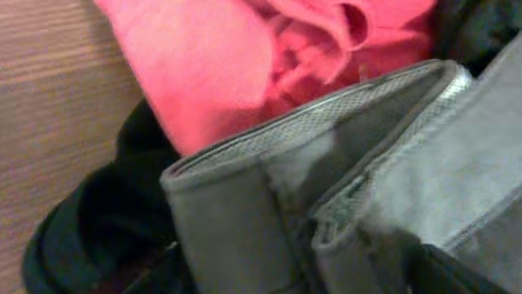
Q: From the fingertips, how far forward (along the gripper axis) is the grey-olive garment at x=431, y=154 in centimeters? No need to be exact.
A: About 1 centimeter along the axis.
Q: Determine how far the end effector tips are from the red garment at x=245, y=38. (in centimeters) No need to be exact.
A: 8 centimeters.
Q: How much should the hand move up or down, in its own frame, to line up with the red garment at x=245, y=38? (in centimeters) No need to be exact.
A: Go 6 centimeters up.
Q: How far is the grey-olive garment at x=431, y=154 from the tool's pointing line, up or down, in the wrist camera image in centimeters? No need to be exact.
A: Shift 3 centimeters up to line up.
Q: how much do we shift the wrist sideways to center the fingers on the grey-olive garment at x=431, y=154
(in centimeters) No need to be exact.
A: It comes to 4 centimeters to the right.
